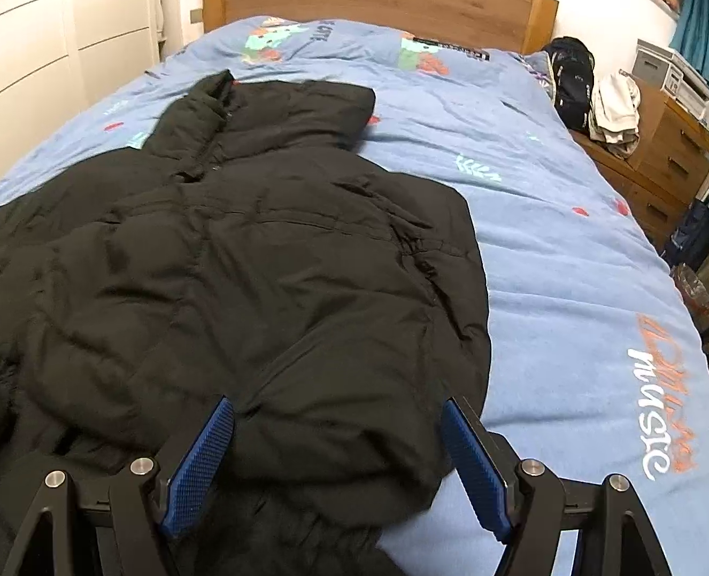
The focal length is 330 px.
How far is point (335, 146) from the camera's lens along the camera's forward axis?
1.066 feet

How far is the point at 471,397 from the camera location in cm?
14.1

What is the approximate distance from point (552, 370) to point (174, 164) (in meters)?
0.39

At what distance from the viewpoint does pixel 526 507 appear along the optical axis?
56 mm

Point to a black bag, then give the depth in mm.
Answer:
(571, 82), 920 mm

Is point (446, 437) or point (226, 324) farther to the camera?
point (226, 324)

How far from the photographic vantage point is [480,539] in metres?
0.14

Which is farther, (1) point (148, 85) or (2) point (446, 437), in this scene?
(1) point (148, 85)

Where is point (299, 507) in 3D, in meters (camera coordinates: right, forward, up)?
(-0.023, 0.116, -0.093)

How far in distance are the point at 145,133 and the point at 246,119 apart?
0.29m

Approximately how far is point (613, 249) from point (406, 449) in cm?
44.1

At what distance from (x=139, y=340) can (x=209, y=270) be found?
0.153 ft

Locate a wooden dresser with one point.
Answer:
[662,146]

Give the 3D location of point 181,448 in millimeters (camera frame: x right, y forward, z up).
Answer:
(-46, 72, -42)

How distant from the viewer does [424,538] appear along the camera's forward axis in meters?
0.14

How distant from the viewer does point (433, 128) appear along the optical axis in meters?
0.51

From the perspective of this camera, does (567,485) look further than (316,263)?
No

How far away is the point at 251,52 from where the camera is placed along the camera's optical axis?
848mm

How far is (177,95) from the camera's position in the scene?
59.0 centimetres
